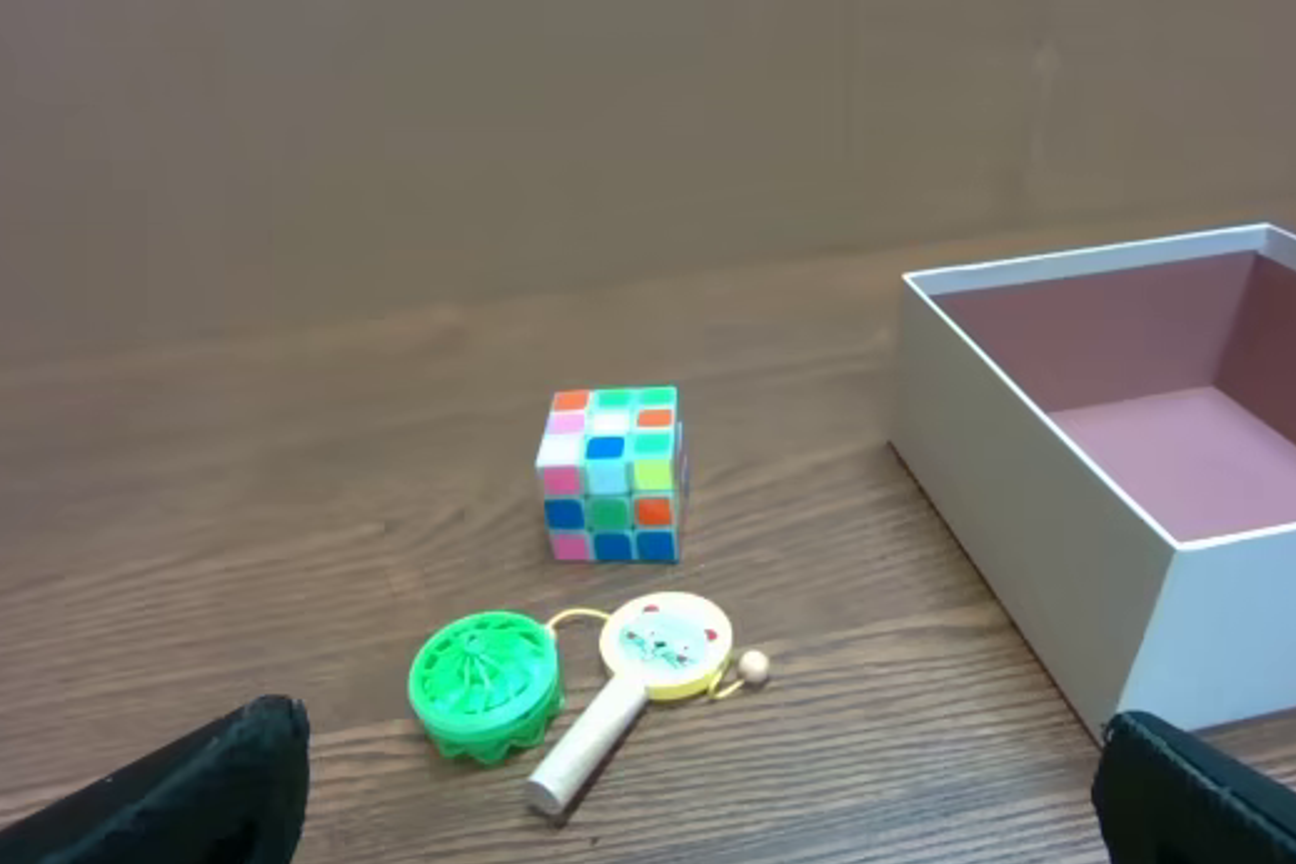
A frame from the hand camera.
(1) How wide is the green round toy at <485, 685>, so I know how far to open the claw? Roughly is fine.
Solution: My estimate is 5 cm.
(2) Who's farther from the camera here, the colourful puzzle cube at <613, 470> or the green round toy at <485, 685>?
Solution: The colourful puzzle cube is the farther one.
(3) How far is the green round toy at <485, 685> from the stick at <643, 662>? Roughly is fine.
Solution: 6 cm
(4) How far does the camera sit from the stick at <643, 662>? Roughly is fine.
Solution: Somewhere near 30 cm.
